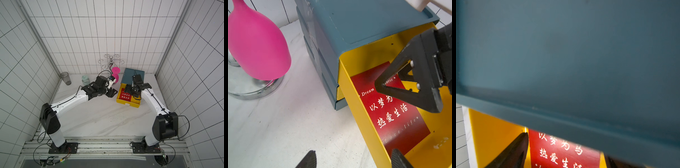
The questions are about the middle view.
(1) Estimate how much forward motion is left before the fingertips draw even with the pink goblet located at (x=254, y=42). Report lengths in millimetres.
Solution: Approx. 100 millimeters.
(2) Which way is the pink goblet located at (x=254, y=42) from the fingertips, left or right, and how far? Report lengths in millimetres.
Solution: 126 millimeters to the left to line up with the pink goblet located at (x=254, y=42).
(3) The postcards located at (x=395, y=113): nearer than 50 millimeters to the end effector's fingertips?
Solution: No
